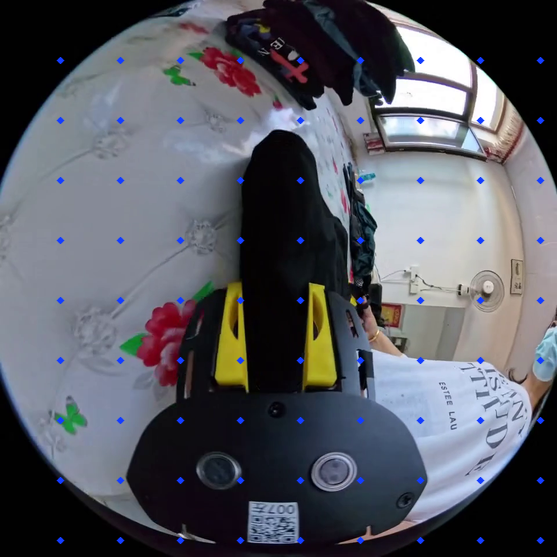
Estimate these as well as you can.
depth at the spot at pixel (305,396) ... 5 centimetres
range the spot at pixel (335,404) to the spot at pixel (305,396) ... 1 centimetre
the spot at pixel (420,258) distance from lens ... 171 centimetres
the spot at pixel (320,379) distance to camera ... 6 centimetres
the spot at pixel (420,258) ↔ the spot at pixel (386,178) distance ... 127 centimetres
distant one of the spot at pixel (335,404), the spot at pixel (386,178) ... The spot at pixel (386,178)
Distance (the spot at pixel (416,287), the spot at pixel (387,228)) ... 93 centimetres
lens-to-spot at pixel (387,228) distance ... 196 centimetres
